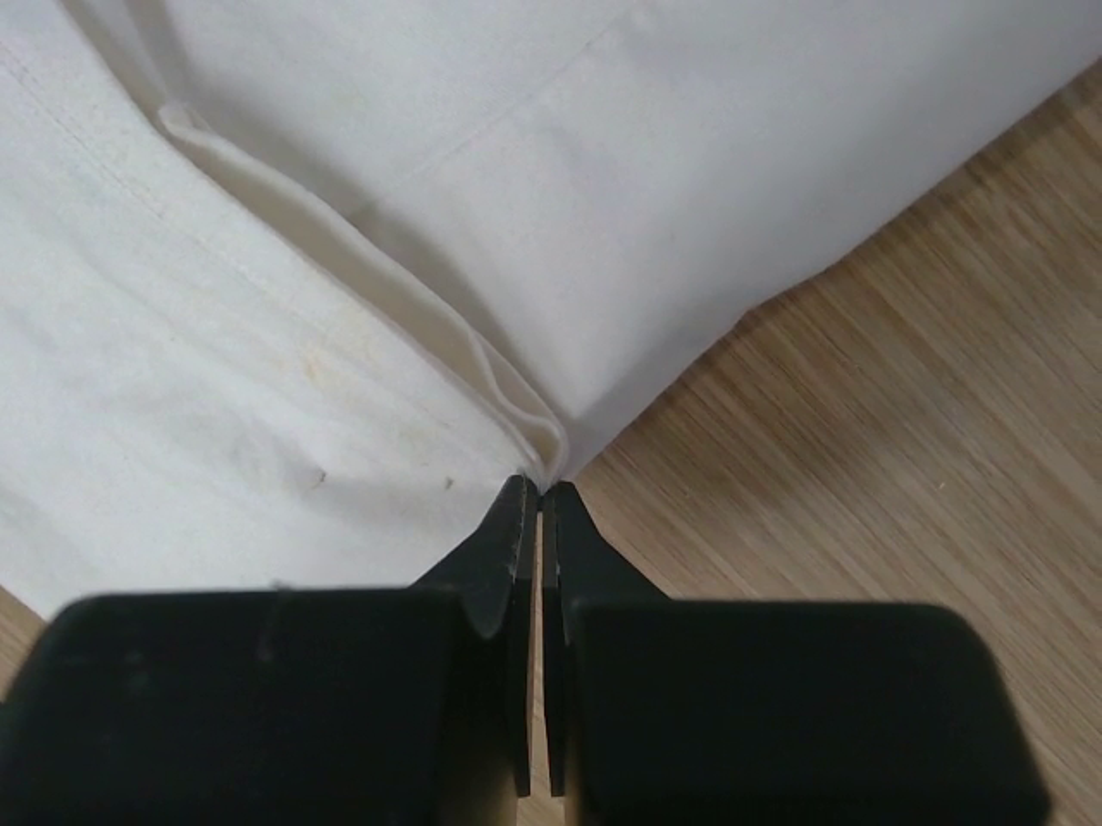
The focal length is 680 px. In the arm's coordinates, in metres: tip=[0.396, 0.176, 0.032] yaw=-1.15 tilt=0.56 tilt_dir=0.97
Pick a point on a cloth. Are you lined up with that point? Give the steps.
Cloth: at (331, 248)
Where the gripper would land: (558, 468)
Error right in the image ≈ -0.056 m
Error up in the image ≈ 0.048 m
Image right, in the arm's axes = (cos(yaw), sin(yaw)) = (cos(-1.15), sin(-1.15)) = (0.408, -0.913)
Image up, in the arm's axes = (-sin(yaw), cos(yaw)) = (0.913, 0.408)
Move = error right * image right + error up * image up = -0.056 * (0.408, -0.913) + 0.048 * (0.913, 0.408) = (0.021, 0.071) m
New position = tip + move = (0.396, 0.176) + (0.021, 0.071) = (0.417, 0.247) m
Distance to move = sqrt(0.021^2 + 0.071^2) = 0.074 m
Lined up (within 0.02 m)? 0.074 >= 0.02, so no
